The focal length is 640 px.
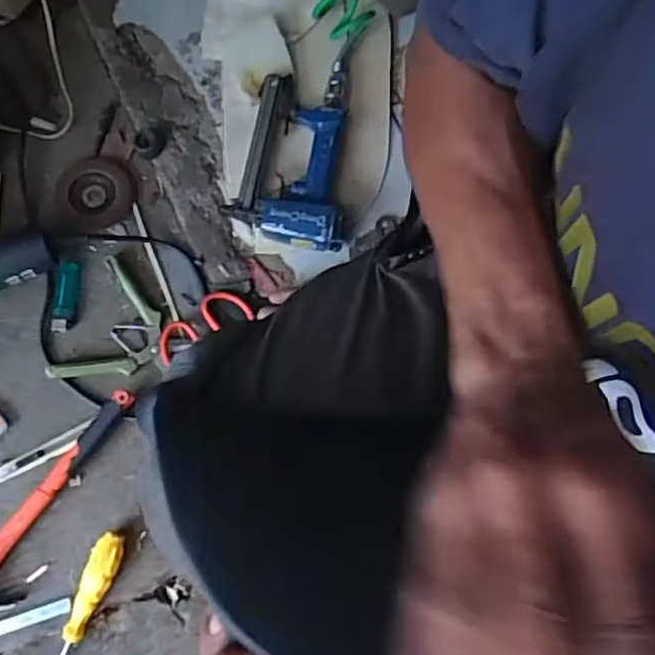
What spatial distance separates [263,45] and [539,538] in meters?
0.709

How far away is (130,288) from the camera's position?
724 mm

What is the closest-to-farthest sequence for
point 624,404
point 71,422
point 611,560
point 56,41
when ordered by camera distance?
point 611,560
point 624,404
point 71,422
point 56,41

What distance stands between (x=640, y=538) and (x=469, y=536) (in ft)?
0.180

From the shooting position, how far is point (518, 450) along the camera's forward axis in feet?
0.823

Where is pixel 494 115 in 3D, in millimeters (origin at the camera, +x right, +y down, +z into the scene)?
(88, -114, 347)

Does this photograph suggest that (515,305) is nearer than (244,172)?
Yes

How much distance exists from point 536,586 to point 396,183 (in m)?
0.627

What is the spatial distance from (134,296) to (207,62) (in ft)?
1.027

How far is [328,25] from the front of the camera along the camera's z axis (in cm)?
79.1

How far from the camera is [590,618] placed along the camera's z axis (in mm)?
214

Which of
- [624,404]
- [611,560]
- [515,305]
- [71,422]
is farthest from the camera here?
[71,422]

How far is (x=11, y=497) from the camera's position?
672 millimetres

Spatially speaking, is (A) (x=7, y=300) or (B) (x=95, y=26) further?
(B) (x=95, y=26)

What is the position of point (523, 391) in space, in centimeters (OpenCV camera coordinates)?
(8.0, 2.6, 28.0)

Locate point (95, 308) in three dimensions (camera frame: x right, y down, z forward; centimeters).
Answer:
(-27.2, -2.2, 72.8)

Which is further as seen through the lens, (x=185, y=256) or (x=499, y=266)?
(x=185, y=256)

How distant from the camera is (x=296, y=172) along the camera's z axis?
2.519 ft

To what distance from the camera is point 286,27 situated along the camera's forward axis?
0.793m

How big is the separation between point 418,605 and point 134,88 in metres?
0.727

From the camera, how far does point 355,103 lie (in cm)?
79.7

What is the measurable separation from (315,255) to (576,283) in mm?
458

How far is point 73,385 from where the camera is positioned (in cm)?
70.2
